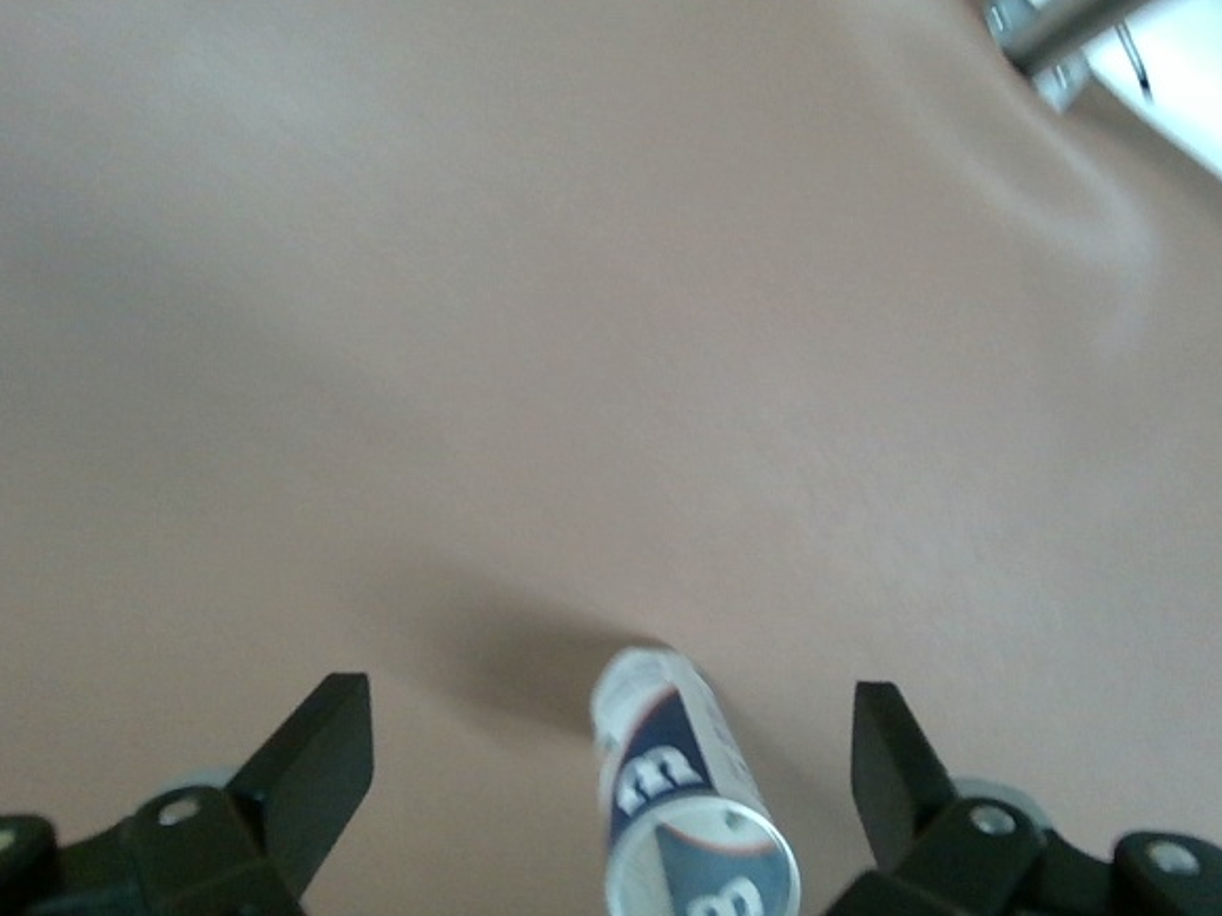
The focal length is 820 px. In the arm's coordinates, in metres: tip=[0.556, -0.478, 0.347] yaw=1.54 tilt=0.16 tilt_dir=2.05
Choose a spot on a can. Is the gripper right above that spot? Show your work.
Can: pixel (651, 798)
Spot straight below the gripper: (574, 511)
Offset right in the image ~ 0.026 m
Offset up in the image ~ -0.099 m
Image right, in the arm's axes = (cos(yaw), sin(yaw)) = (cos(1.54), sin(1.54)) = (0.031, 1.000)
Image up, in the arm's axes = (-sin(yaw), cos(yaw)) = (-1.000, 0.031)
Move = offset right * image right + offset up * image up = 0.026 * (0.031, 1.000) + (-0.099) * (-1.000, 0.031) = (0.100, 0.023) m
Target = tip + move = (0.556, -0.478) + (0.100, 0.023) = (0.656, -0.455) m
Length of the move = sqrt(0.100**2 + 0.023**2) = 0.103 m
Lined up (within 0.02 m)? 0.103 >= 0.02, so no
